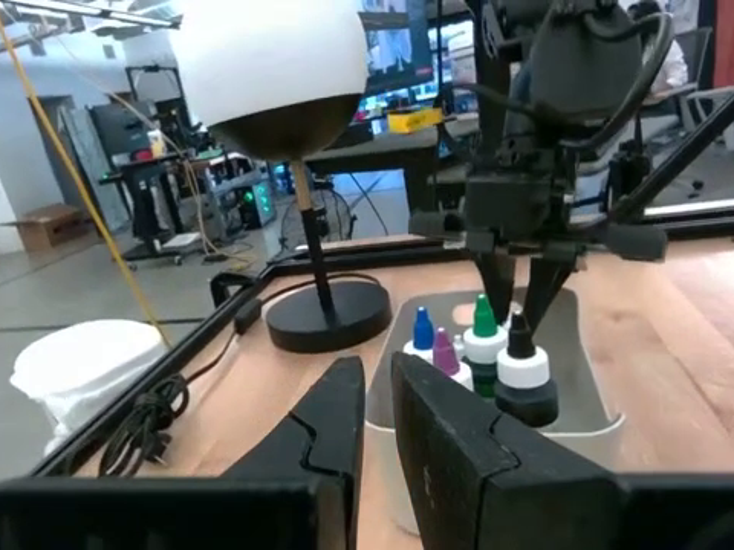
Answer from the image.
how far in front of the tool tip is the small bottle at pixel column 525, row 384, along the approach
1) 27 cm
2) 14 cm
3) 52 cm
2) 14 cm

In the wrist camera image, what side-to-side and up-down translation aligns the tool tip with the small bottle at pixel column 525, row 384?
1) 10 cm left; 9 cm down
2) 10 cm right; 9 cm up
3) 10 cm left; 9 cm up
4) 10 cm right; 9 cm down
4) 10 cm right; 9 cm down

